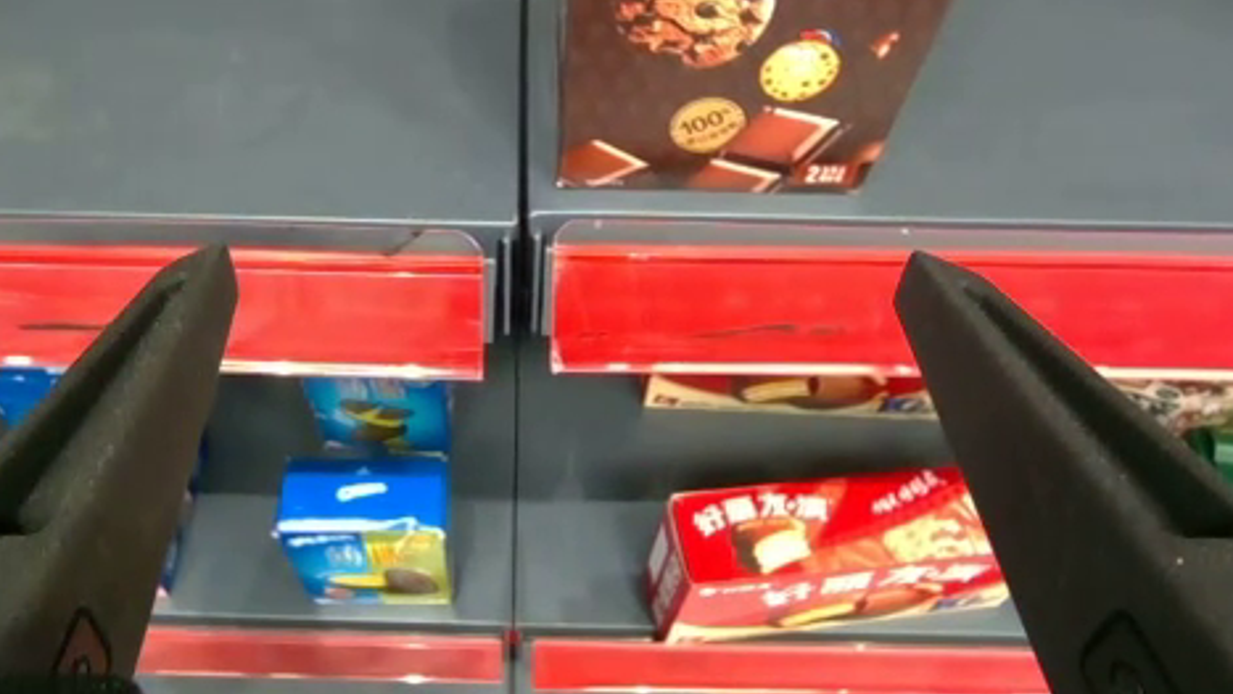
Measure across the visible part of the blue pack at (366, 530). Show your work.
Actual size ~ 9.8 cm
Edge pixels: (275, 530), (444, 530)
Size in the image = 444 - 275 = 169 px
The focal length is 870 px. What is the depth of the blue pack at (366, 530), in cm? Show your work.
Distance from the camera = focal length * actual size / size in the image = 870 * 9.8 / 169 = 50.4 cm
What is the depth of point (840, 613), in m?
0.549
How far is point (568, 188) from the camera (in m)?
0.255
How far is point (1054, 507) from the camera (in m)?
0.090
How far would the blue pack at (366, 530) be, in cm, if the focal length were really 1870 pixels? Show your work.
Distance from the camera = focal length * actual size / size in the image = 1870 * 9.8 / 169 = 108.4 cm
